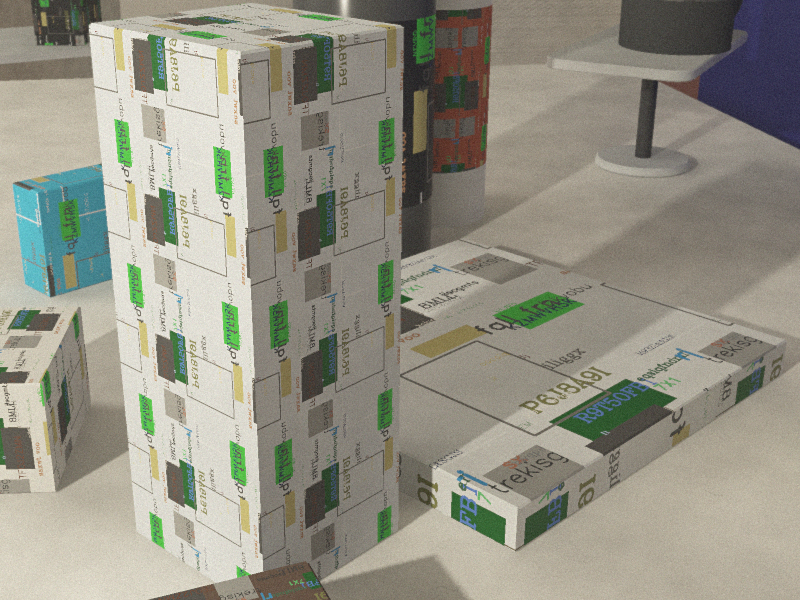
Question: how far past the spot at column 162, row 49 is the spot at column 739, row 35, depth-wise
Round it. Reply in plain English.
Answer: The range offset of the spot at column 739, row 35 beyond the spot at column 162, row 49 is 24in.

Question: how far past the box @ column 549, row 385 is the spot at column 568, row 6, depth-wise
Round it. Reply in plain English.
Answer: The range offset of the spot at column 568, row 6 beyond the box @ column 549, row 385 is 44in.

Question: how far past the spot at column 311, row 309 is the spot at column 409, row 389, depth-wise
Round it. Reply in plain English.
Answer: The range offset of the spot at column 409, row 389 beyond the spot at column 311, row 309 is 6in.

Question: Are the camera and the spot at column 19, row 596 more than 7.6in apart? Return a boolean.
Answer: True

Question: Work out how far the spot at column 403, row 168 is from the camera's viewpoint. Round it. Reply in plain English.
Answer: From the lens, the spot at column 403, row 168 is about 27in away.

